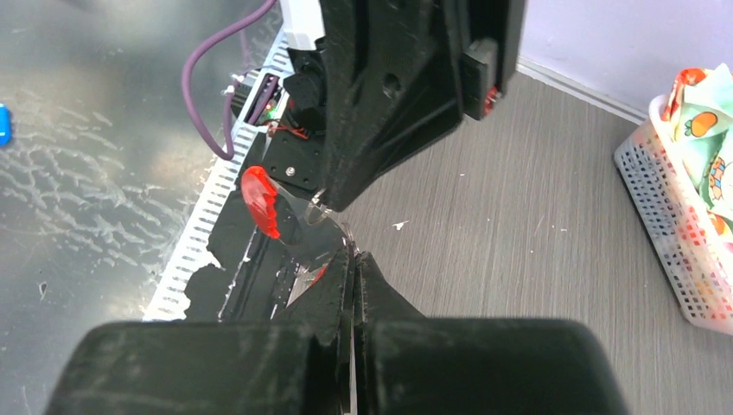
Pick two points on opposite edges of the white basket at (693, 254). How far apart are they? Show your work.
True size ≈ 8.2 cm
Edges: (648, 234), (706, 211)
Size in pixels = √((706 - 648)² + (234 - 211)²) = 62 px
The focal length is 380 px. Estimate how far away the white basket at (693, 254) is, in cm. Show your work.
Distance = focal length × true size / size in pixels = 380 × 8.2 / 62 = 50.3 cm
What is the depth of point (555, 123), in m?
0.583
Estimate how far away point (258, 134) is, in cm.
44.4
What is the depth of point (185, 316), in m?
0.371
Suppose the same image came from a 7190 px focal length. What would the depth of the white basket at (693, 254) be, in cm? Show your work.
Distance = focal length × true size / size in pixels = 7190 × 8.2 / 62 = 950.9 cm
